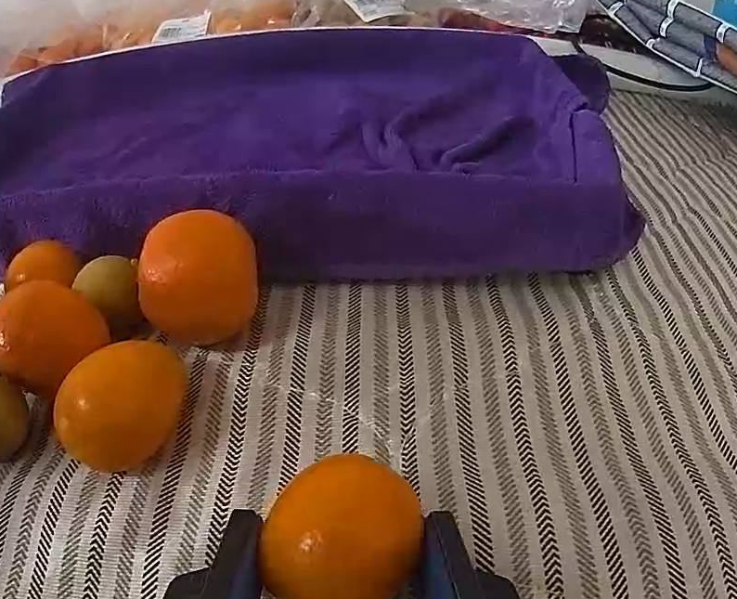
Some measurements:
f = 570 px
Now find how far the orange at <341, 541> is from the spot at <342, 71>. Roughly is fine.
31 cm
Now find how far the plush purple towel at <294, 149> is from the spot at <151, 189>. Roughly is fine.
10 cm
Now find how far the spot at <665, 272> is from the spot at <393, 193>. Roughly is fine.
11 cm
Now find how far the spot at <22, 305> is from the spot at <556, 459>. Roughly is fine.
16 cm
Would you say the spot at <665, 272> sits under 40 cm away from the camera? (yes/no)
yes
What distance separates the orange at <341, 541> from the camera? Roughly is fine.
10 cm
